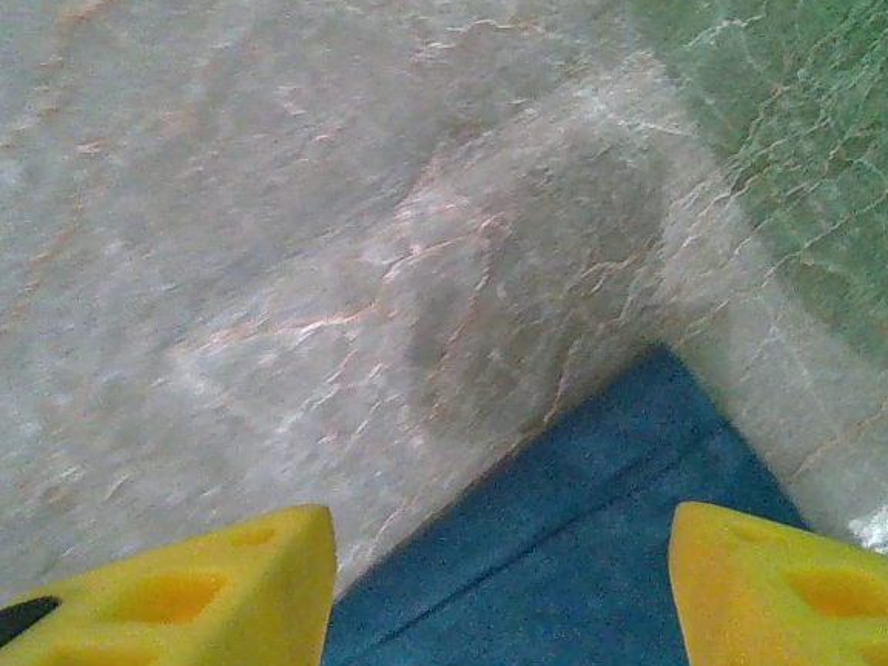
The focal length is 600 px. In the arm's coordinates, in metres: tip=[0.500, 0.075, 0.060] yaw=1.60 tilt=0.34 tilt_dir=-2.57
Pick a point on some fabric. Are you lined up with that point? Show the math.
Fabric: at (540, 580)
Going straight down, the gripper lands at: (534, 439)
Gap right in the image ≈ 0.002 m
Gap up in the image ≈ -0.033 m
Image right, in the arm's axes = (cos(yaw), sin(yaw)) = (cos(1.60), sin(1.60)) = (-0.029, 1.000)
Image up, in the arm's axes = (-sin(yaw), cos(yaw)) = (-1.000, -0.029)
Move = gap right × image right + gap up × image up = 0.002 × (-0.029, 1.000) + (-0.033) × (-1.000, -0.029) = (0.033, 0.003) m
Goal = tip + move = (0.500, 0.075) + (0.033, 0.003) = (0.533, 0.078) m
Distance to move = √(0.033² + 0.003²) = 0.033 m
Lined up (within 0.02 m)? 0.033 ≥ 0.02, so no
